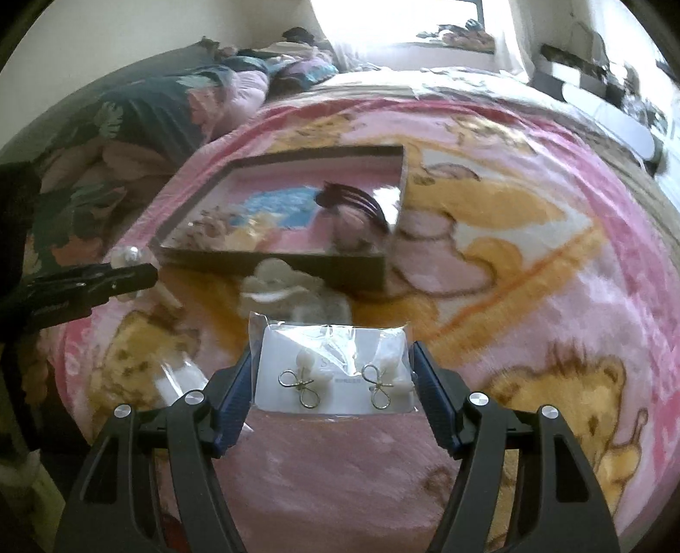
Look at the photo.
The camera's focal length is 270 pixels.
Query: Is the point at <385, 347> less than 17 cm out from the lens? Return a boolean.
Result: true
Query: Estimate how far from the lens the point at <342, 216> is.
Result: 23.9 cm
Query: Let me know the depth of the point at <182, 196>.
Result: 44.9 cm
Query: Length of the straight line joining the point at <321, 73> and the point at <385, 347>?
Result: 154.1 cm
Query: How far from the point at <330, 435> is the point at <198, 76>?
Result: 84.2 cm
Query: How much more distant than the point at <535, 166> is the point at <198, 76>?
Result: 17.8 cm
Query: Find the distance between the point at <321, 73> and the camera.
Result: 114.1 cm
